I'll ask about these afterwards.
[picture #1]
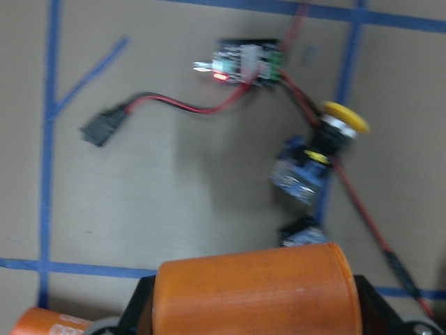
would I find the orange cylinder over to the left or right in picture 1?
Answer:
right
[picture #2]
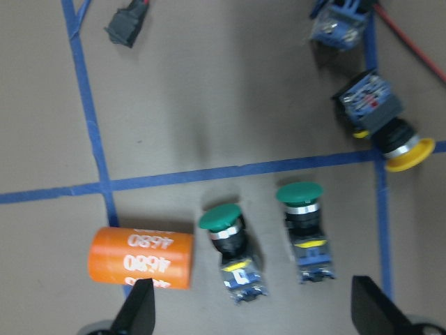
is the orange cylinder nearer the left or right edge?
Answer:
left
